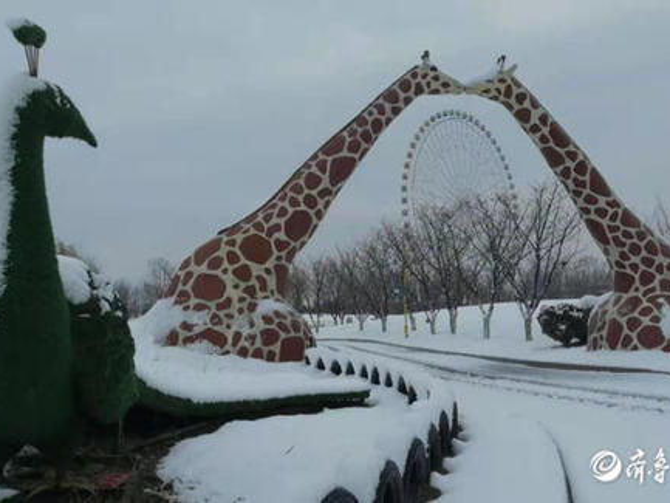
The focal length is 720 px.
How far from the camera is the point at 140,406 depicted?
4924 mm

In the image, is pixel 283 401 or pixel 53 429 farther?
pixel 283 401

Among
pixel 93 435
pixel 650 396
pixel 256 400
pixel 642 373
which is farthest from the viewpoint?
pixel 642 373

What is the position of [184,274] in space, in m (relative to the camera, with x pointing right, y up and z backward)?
(-2.59, -0.40, -12.72)

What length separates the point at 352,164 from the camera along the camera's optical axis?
13815mm

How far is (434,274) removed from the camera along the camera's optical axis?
37.0 m

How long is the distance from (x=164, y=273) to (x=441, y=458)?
196 feet

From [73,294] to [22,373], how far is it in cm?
64

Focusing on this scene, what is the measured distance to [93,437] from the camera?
4.36 metres

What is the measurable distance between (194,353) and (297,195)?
349 cm

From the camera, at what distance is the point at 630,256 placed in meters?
13.5

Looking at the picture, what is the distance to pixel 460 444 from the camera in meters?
6.32

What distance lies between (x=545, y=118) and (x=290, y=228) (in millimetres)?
5842

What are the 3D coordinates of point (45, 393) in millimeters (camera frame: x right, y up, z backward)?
(-1467, -725, -3777)

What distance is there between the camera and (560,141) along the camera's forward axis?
1453cm

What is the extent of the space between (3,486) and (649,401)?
7.36m

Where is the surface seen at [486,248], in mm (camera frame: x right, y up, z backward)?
(5832, 119, -27297)

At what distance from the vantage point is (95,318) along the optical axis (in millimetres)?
4148

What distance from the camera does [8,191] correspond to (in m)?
3.93

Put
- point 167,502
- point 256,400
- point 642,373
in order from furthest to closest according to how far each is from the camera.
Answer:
point 642,373 → point 256,400 → point 167,502

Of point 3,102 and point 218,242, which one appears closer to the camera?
point 3,102

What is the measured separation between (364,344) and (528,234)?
7.80 m

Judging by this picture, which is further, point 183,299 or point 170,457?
point 183,299
